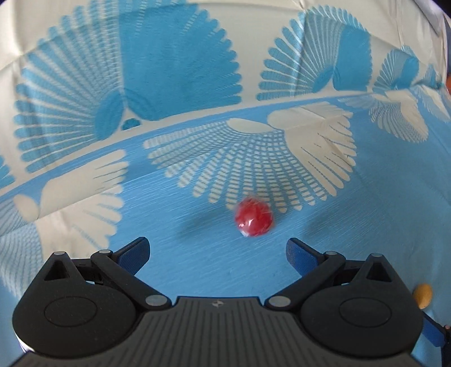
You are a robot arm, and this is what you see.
Imagine sliding the blue cloth at pixel (197, 268) to where the small red fruit at pixel (254, 219) is: how far left/right, up/down and forward/back does it go, by the camera's axes?
=> 1.7 inches to the right, then 1.6 inches up, then 0.1 inches back.
Does the small red fruit at pixel (254, 219) come in wider than 0.5 inches?
=> Yes.
